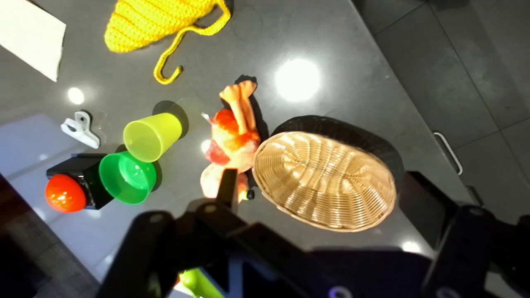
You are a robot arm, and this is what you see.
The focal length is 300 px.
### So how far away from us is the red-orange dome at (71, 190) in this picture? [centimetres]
60.3 cm.

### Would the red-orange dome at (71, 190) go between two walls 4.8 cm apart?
No.

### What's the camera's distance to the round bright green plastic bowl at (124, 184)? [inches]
25.9 in.

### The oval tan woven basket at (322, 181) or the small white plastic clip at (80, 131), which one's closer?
The oval tan woven basket.

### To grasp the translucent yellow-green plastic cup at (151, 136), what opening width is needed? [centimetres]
6.9 cm.

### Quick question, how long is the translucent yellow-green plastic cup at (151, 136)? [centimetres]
9.9 cm.

